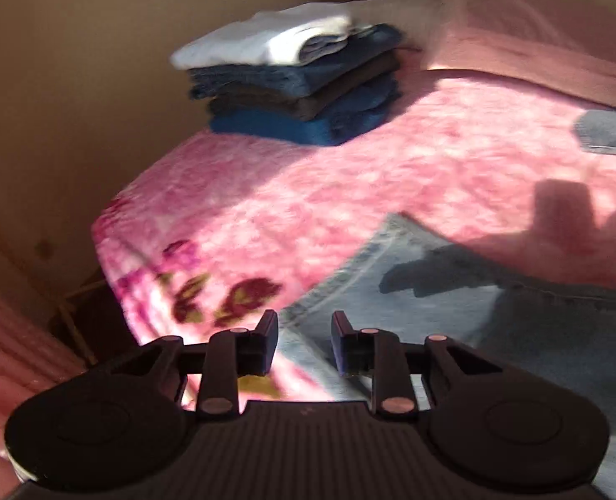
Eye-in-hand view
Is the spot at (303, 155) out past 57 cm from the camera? no
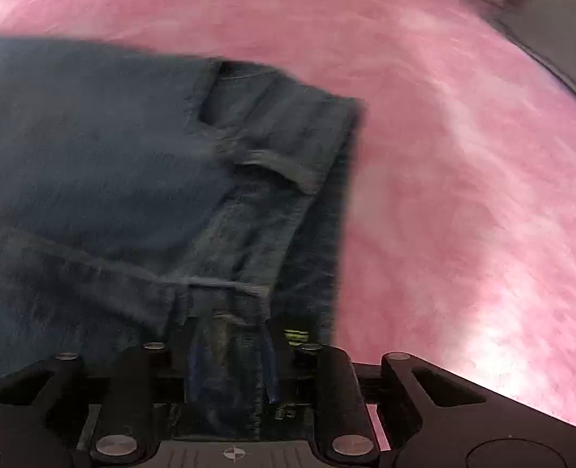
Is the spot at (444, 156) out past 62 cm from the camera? no
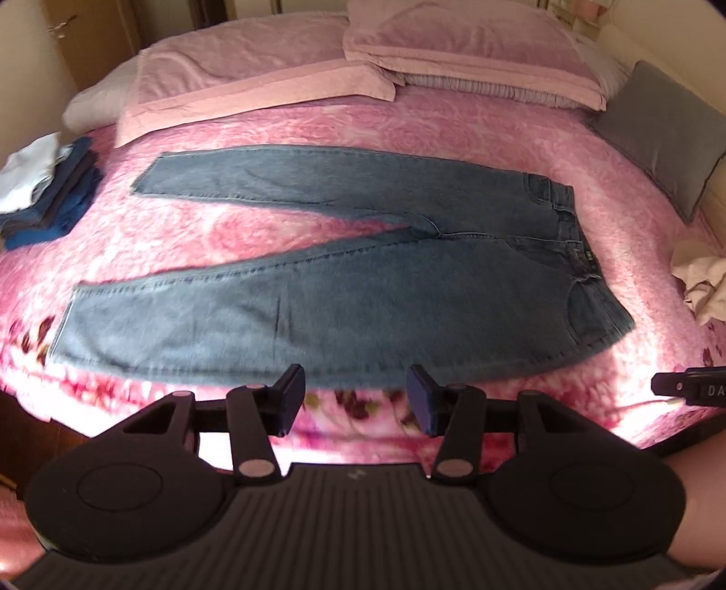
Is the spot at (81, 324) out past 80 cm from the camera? no
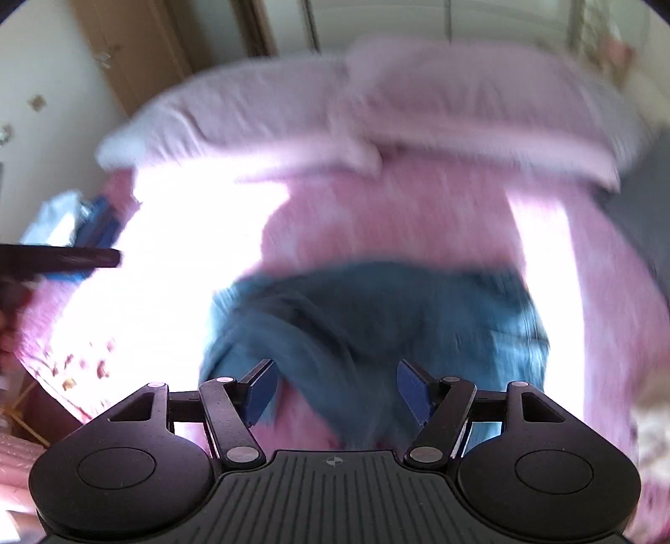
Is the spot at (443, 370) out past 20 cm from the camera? yes
